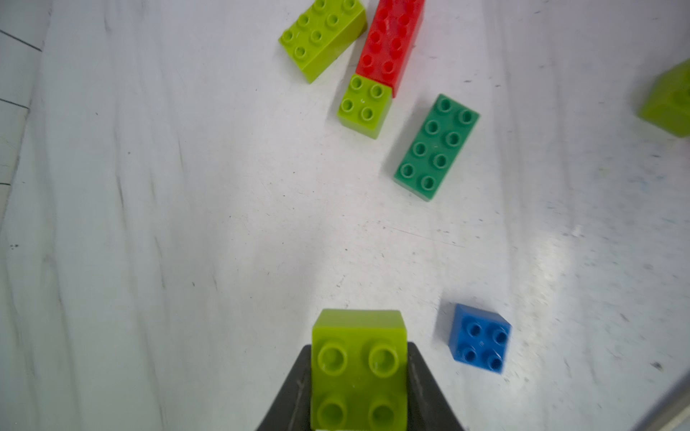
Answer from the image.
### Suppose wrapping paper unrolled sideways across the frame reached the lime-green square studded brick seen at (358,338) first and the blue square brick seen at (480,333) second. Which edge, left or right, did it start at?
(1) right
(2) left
2

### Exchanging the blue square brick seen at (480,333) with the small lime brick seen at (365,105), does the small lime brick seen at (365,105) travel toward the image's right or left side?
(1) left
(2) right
2

